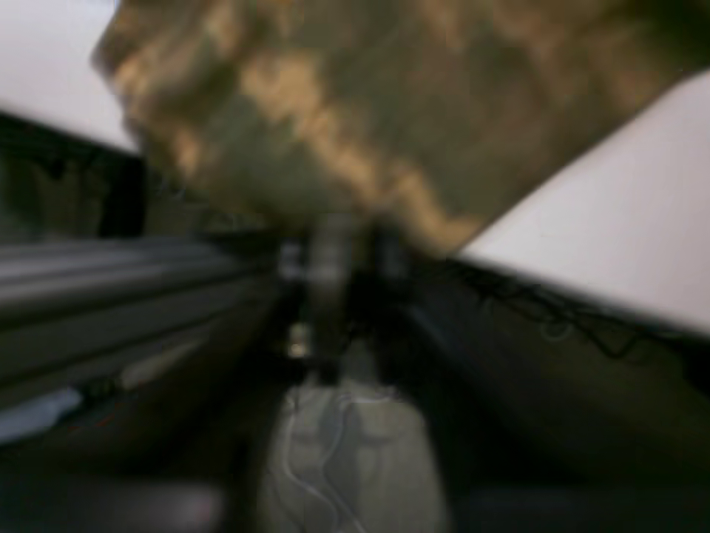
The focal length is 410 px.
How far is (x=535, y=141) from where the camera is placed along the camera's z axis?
125mm

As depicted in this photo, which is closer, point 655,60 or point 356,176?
point 655,60

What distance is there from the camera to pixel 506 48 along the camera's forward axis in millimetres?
125

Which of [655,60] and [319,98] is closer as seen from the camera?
[655,60]

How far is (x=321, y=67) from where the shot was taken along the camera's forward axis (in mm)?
153

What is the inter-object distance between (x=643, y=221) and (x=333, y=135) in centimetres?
10.6

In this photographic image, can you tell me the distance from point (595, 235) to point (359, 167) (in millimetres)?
82

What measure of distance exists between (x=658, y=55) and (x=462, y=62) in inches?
2.08

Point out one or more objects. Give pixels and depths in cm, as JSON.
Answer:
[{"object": "sleeve", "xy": [351, 111], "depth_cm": 15.1}]

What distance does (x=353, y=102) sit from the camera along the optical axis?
0.150 m

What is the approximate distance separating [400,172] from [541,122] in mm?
47

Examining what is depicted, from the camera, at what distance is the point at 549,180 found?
0.411ft

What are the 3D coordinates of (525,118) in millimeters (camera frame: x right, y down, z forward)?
(53, -46, 126)

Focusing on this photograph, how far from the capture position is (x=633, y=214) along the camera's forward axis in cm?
11.6

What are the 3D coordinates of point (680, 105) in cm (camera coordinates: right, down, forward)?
(8.7, -4.3, 10.8)

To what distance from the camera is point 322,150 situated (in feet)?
0.521

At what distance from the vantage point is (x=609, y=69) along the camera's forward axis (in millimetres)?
114
